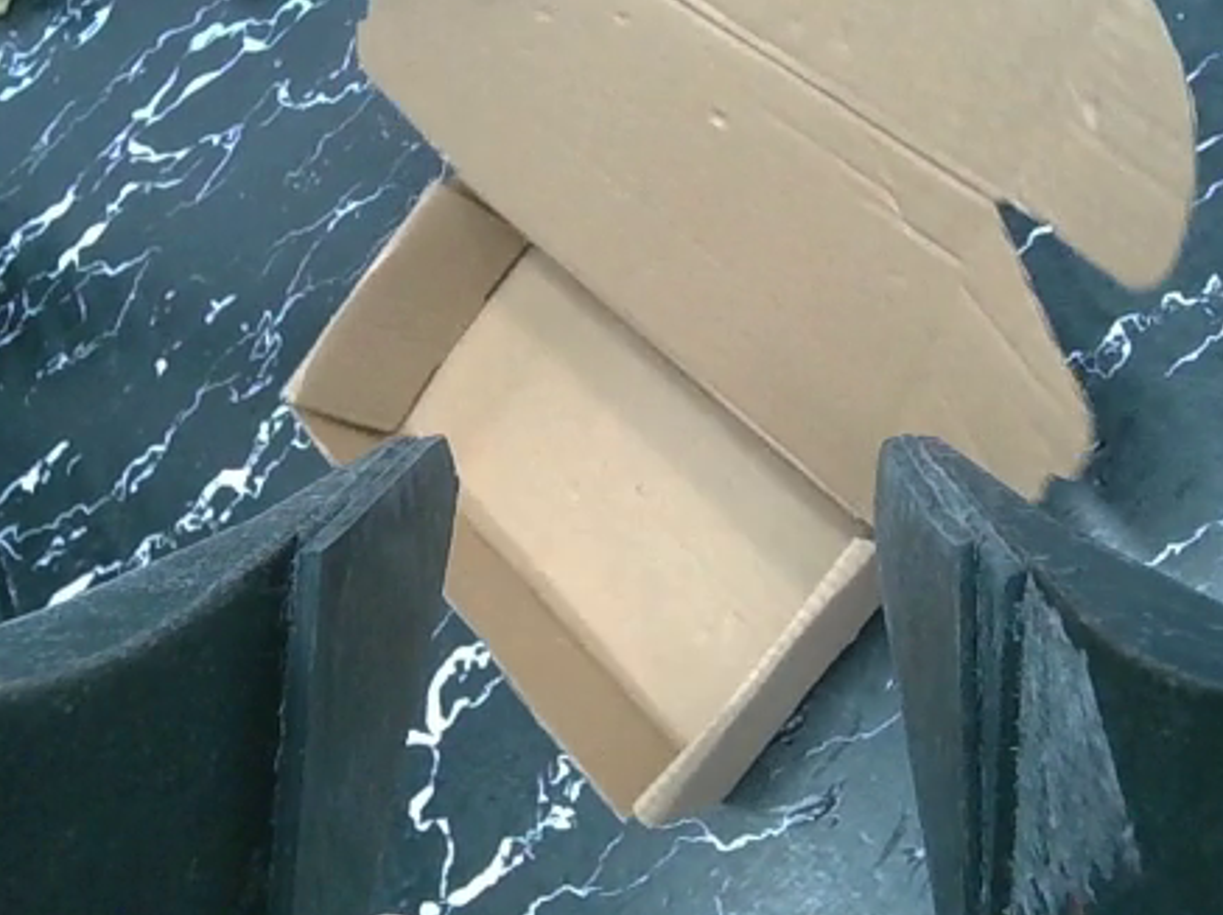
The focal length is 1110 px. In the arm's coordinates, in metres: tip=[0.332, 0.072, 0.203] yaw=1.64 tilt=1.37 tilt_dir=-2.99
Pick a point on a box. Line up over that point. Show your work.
Box: pixel (734, 121)
Spot straight below the gripper: (907, 680)
Offset right in the image ~ -0.009 m
Offset up in the image ~ 0.108 m
Image right, in the arm's axes = (cos(yaw), sin(yaw)) = (cos(1.64), sin(1.64)) = (-0.069, 0.998)
Image up, in the arm's axes = (-sin(yaw), cos(yaw)) = (-0.998, -0.069)
Move = offset right * image right + offset up * image up = -0.009 * (-0.069, 0.998) + 0.108 * (-0.998, -0.069) = (-0.107, -0.016) m
Goal = tip + move = (0.332, 0.072) + (-0.107, -0.016) = (0.225, 0.056) m
Length of the move = sqrt((-0.107)**2 + (-0.016)**2) = 0.108 m
Lined up before moving (within 0.02 m)? 0.108 >= 0.02, so no
